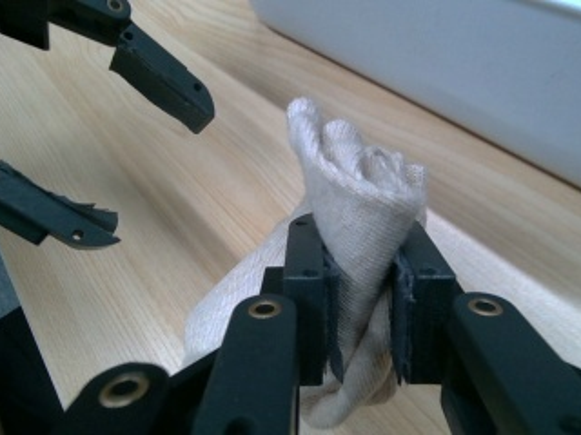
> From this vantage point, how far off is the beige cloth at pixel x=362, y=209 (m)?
About 0.079 m
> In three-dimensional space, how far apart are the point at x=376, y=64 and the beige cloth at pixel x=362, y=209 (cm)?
About 15.1 cm
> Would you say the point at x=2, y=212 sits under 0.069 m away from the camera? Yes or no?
No
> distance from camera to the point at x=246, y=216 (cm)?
About 20.1 cm
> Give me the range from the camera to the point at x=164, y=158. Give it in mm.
About 240 mm
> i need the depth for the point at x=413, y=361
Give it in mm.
About 74 mm
